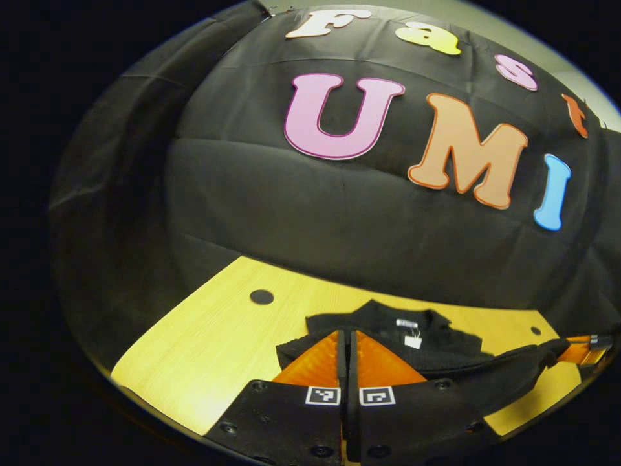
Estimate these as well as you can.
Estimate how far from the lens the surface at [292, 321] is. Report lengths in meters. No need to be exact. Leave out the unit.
0.36
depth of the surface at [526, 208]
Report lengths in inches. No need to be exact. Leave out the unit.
14
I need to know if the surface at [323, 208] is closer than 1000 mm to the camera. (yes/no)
Yes.
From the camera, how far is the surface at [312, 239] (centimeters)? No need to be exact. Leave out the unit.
54
